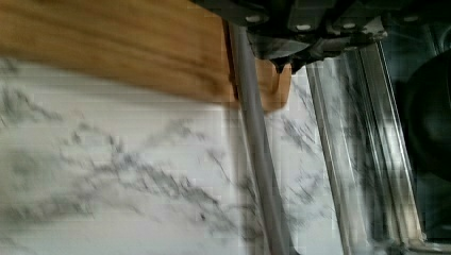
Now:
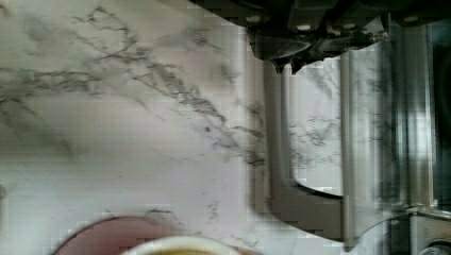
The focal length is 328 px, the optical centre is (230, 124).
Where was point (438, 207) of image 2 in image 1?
[429, 240]
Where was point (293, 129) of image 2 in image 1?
[282, 193]
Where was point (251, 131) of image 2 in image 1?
[244, 207]
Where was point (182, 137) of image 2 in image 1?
[179, 233]
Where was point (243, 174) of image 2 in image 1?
[243, 254]
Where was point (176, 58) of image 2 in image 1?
[162, 155]
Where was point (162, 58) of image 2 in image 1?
[150, 160]
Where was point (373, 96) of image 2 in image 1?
[349, 141]
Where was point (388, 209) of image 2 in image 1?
[382, 248]
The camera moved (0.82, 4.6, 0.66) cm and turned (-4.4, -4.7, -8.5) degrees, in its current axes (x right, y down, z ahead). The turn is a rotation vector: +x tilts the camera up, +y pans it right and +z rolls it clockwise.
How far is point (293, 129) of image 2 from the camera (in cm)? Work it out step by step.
Same point in image 1: (282, 193)
Lens distortion: small
Corrected for the turn = (282, 193) rotated by (4.4, 4.7, 8.5) degrees = (300, 177)
Disparity in y = 177 - 129 = 48 px
Pixels from centre = 177 - 124 = 53 px
Depth = (focal length * move down - pixels from centre * move ahead) / disparity = (328 * 4.6 - 53 * 0.66) / 48 = (1508.8 - 34.98) / 48 = 1473.82 / 48 = 30.7 cm
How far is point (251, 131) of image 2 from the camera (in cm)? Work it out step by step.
Same point in image 1: (244, 207)
Lens distortion: small
Corrected for the turn = (244, 207) rotated by (4.4, 4.7, 8.5) degrees = (260, 184)
Disparity in y = 184 - 131 = 53 px
Pixels from centre = 184 - 124 = 60 px
Depth = (focal length * move down - pixels from centre * move ahead) / disparity = (328 * 4.6 - 60 * 0.66) / 53 = (1508.8 - 39.6) / 53 = 1469.2 / 53 = 27.7 cm
